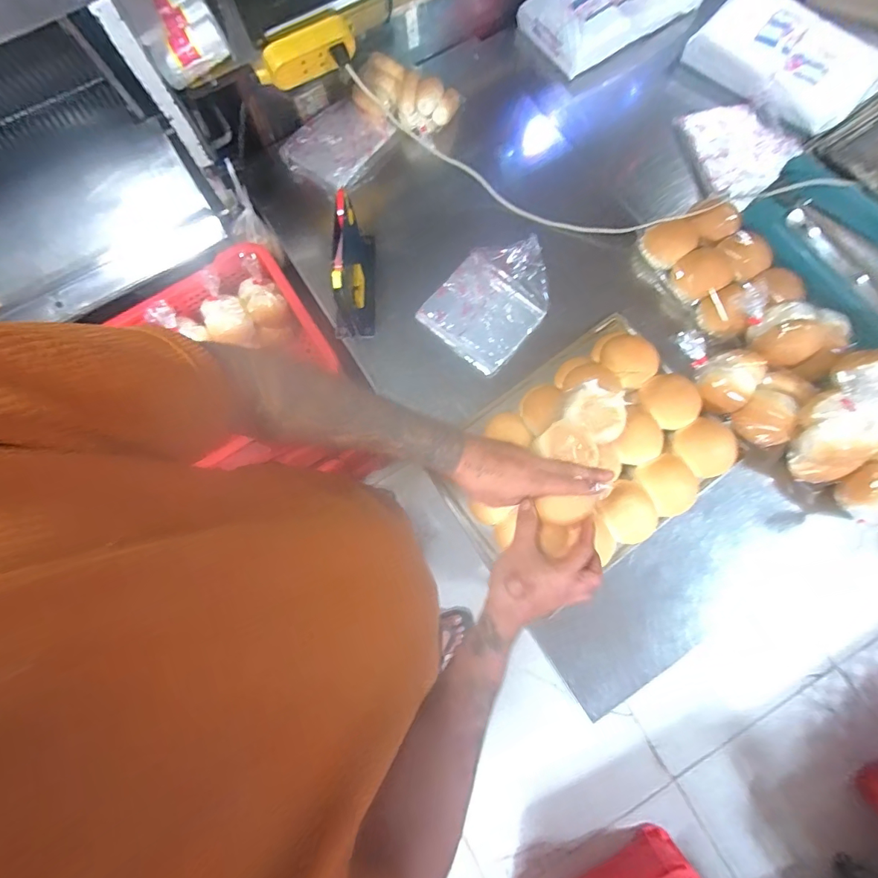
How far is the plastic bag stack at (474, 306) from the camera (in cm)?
77.8
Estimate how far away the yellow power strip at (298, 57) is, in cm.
71.6
